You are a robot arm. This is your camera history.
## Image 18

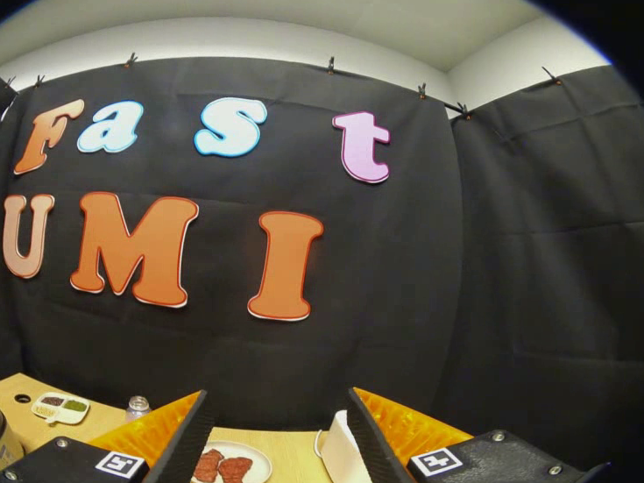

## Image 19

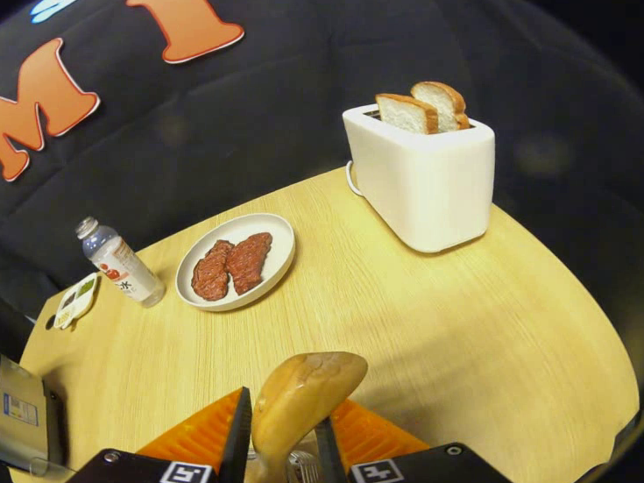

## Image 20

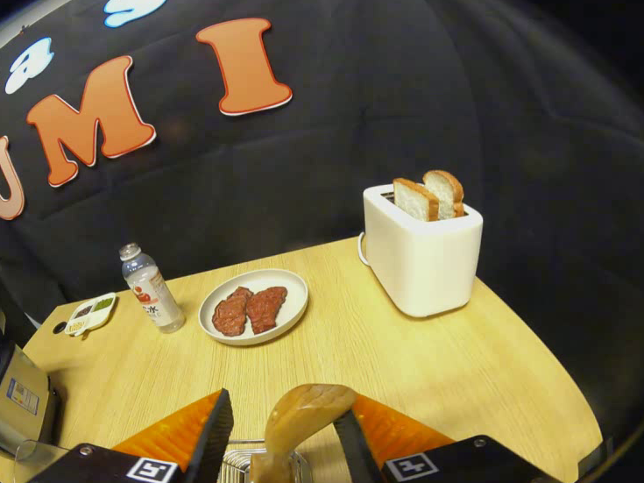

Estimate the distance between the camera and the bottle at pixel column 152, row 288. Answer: 40.3 cm
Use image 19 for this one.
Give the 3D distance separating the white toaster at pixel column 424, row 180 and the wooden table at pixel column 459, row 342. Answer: 17.6 cm
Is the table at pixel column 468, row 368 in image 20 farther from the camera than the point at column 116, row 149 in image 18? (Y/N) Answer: N
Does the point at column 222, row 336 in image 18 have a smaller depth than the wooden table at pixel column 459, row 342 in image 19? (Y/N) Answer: N
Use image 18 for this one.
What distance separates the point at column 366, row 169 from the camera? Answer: 81.1 cm
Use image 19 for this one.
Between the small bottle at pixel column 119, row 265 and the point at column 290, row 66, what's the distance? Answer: 49.7 cm
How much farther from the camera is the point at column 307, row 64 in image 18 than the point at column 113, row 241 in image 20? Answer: 25.3 cm
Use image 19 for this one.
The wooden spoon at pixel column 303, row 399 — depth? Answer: 9.0 cm
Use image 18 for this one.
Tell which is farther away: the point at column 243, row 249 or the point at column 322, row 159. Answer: The point at column 322, row 159
